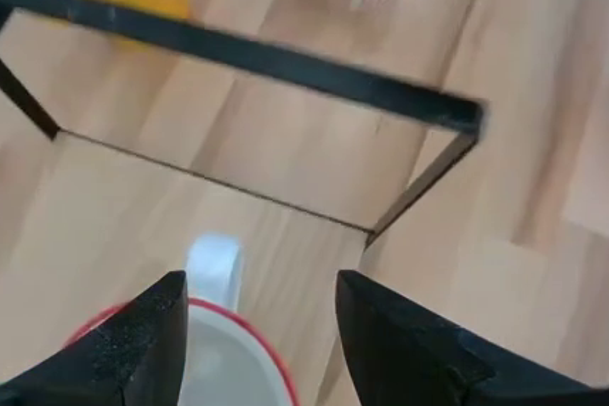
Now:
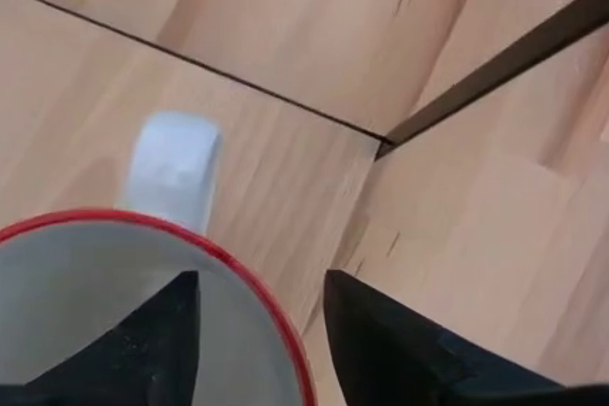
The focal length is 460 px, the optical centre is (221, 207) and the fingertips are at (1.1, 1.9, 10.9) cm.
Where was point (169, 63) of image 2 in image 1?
[202, 185]
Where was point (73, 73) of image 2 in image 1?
[132, 197]
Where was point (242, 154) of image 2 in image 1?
[261, 250]
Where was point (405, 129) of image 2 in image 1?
[383, 221]
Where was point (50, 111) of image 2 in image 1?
[116, 225]
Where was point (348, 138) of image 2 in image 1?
[343, 233]
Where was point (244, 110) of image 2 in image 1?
[262, 216]
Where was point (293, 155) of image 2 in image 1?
[300, 249]
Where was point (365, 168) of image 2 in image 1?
[357, 255]
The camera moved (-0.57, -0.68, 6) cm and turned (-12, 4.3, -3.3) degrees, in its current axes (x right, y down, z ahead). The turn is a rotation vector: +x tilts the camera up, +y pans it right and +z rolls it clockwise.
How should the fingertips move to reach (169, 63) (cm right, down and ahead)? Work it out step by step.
Match in image 1: (202, 185)
Lens distortion: small, but the shift is too small to rely on once the turn is undone
Estimated depth ≈ 19.8 cm
Right of the camera = (x - centre x) * depth / focal length = (169 - 221) * 19.8 / 460 = -2.2 cm
Down from the camera = (y - centre y) * depth / focal length = (63 - 207) * 19.8 / 460 = -6.2 cm
From the fingertips = (right, down, depth) - fingertips = (-2.2, -6.2, 19.8) - (1.1, 1.9, 10.9) = (-3.3, -8.1, 8.9) cm
Between the fingers? no
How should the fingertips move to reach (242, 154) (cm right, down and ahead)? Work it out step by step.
Match in image 1: (261, 250)
Lens distortion: small
Corrected for the turn = (261, 250) rotated by (12, -4.3, 3.3) degrees = (227, 155)
Shift in x = 227 - 242 = -15 px
Pixels from centre = 227 - 221 = 6 px
Depth = (focal length * move right - pixels from centre * move ahead) / shift = (460 * (-0.57) - 6 * 6) / (-15) = (-262.2 - 36) / (-15) = -298.2 / (-15) = 19.9 cm
Right of the camera = (x - centre x) * depth / focal length = (242 - 221) * 19.9 / 460 = 0.9 cm
Down from the camera = (y - centre y) * depth / focal length = (154 - 207) * 19.9 / 460 = -2.3 cm
From the fingertips = (right, down, depth) - fingertips = (0.9, -2.3, 19.9) - (1.1, 1.9, 10.9) = (-0.2, -4.2, 9.0) cm
Between the fingers? no
